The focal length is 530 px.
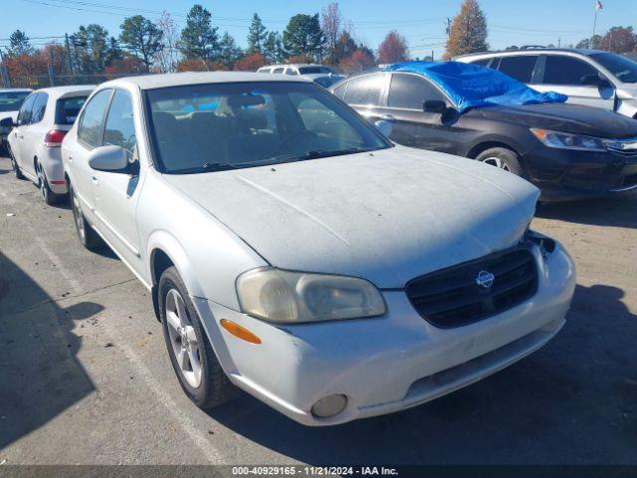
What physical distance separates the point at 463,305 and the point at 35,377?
2.60 meters

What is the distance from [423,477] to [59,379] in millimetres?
2216

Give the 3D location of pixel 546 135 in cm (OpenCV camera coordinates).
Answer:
(234, -106, 541)

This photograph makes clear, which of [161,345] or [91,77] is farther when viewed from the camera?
[91,77]

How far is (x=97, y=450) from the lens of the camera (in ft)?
8.45

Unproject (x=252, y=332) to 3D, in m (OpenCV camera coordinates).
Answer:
(-0.27, 0.38, 2.15)

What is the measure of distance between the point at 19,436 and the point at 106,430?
46 centimetres

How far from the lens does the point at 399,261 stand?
2205 mm

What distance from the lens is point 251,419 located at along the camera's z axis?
2748 mm

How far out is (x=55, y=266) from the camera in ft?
16.7

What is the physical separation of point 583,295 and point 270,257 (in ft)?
9.11

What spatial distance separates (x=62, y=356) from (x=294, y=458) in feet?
6.12

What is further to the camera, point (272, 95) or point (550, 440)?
point (272, 95)

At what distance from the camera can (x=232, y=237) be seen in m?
2.29

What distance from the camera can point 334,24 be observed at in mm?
64250

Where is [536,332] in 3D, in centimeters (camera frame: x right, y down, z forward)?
(109, 46, 263)

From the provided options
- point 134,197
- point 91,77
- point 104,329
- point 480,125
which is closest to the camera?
point 134,197

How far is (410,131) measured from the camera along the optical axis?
648 cm

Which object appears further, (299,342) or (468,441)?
(468,441)

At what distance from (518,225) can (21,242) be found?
5.37 meters

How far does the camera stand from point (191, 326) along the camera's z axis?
2.71 meters

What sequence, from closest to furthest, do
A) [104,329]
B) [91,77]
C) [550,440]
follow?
[550,440] < [104,329] < [91,77]

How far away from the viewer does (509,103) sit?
21.0 ft
